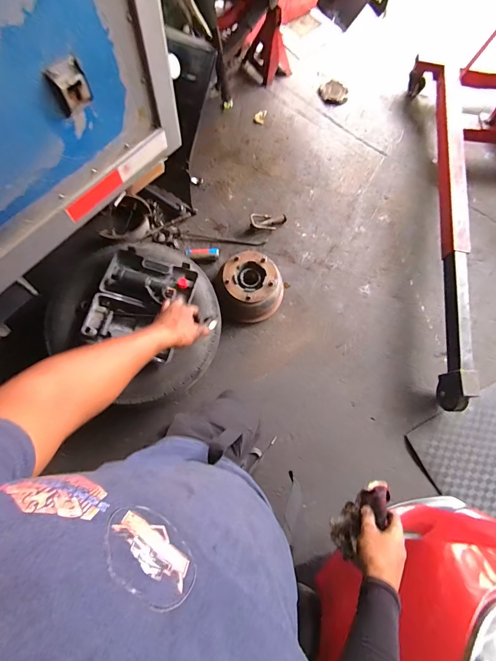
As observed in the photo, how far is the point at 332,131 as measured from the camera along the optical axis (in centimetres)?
200.6

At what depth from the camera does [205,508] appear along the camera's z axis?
0.35m

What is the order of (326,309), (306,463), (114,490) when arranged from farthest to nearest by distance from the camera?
1. (326,309)
2. (306,463)
3. (114,490)

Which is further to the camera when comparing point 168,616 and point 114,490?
point 114,490

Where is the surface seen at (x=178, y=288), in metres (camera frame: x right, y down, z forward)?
(-0.295, -0.178, 1.412)

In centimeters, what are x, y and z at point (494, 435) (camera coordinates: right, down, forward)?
(116.0, 49.4, 157.2)

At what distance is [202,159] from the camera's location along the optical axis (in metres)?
1.85

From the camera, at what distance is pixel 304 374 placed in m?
1.60

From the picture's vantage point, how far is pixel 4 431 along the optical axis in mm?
272

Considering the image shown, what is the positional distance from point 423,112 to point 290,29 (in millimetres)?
1021

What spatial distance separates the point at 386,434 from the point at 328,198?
1.28m

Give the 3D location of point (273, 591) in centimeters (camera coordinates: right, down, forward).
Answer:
(2.4, 25.1, 32.0)

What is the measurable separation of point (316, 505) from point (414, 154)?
2.00m

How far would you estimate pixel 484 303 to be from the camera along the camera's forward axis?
1.76 metres

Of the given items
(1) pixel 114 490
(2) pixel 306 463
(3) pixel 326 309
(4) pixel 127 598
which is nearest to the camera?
(4) pixel 127 598

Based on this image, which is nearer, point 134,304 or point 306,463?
point 134,304

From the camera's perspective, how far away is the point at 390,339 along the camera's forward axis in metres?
1.61

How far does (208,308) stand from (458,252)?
3.896 feet

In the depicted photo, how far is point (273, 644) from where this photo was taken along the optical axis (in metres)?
0.24

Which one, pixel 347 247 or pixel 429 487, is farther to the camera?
pixel 347 247

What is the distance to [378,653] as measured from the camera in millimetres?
453

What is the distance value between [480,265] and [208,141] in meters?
1.61
